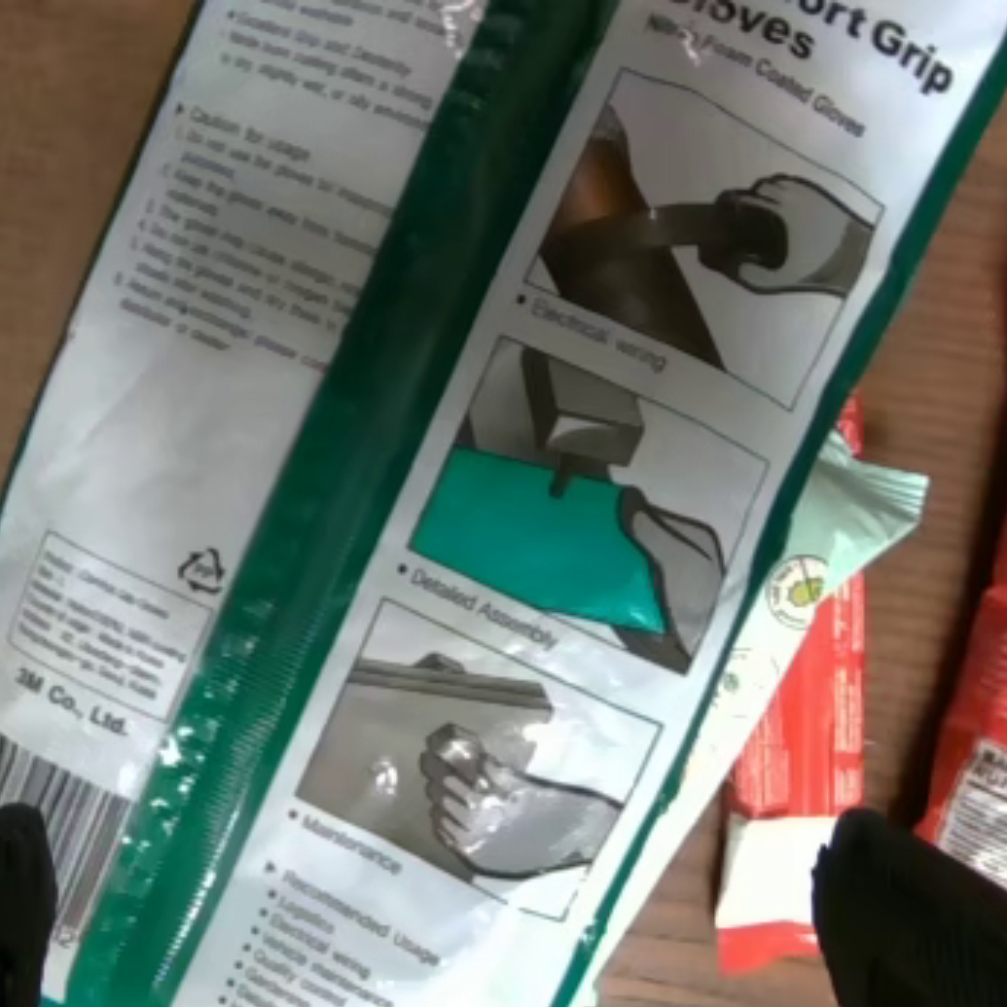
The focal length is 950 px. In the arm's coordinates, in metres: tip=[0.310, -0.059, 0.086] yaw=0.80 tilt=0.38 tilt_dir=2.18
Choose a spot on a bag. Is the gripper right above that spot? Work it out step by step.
Bag: pixel (340, 731)
Going straight down, the gripper lands at: (393, 707)
Gap right in the picture: about -0.009 m
Gap up in the picture: about -0.005 m
Picture right, in the arm's axes = (cos(yaw), sin(yaw)) = (cos(0.80), sin(0.80)) = (0.697, 0.717)
Picture up, in the arm's axes = (-sin(yaw), cos(yaw)) = (-0.717, 0.697)
Move = gap right * picture right + gap up * picture up = -0.009 * (0.697, 0.717) + (-0.005) * (-0.717, 0.697) = (-0.003, -0.010) m
Target = tip + move = (0.310, -0.059) + (-0.003, -0.010) = (0.307, -0.069) m
Length of the move = sqrt((-0.003)^2 + (-0.010)^2) = 0.010 m
Lined up (within 0.02 m)? 0.010 < 0.02, so yes
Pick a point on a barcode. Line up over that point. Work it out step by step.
Barcode: pixel (1, 774)
Going straight down, the gripper lands at: (393, 707)
Gap right in the picture: about -0.069 m
Gap up in the picture: about -0.017 m
Picture right, in the arm's axes = (cos(yaw), sin(yaw)) = (cos(0.80), sin(0.80)) = (0.697, 0.717)
Picture up, in the arm's axes = (-sin(yaw), cos(yaw)) = (-0.717, 0.697)
Move = gap right * picture right + gap up * picture up = -0.069 * (0.697, 0.717) + (-0.017) * (-0.717, 0.697) = (-0.036, -0.061) m
Target = tip + move = (0.310, -0.059) + (-0.036, -0.061) = (0.274, -0.120) m
Length of the move = sqrt((-0.036)^2 + (-0.061)^2) = 0.071 m
Lined up already (within 0.02 m)? 0.071 >= 0.02, so no
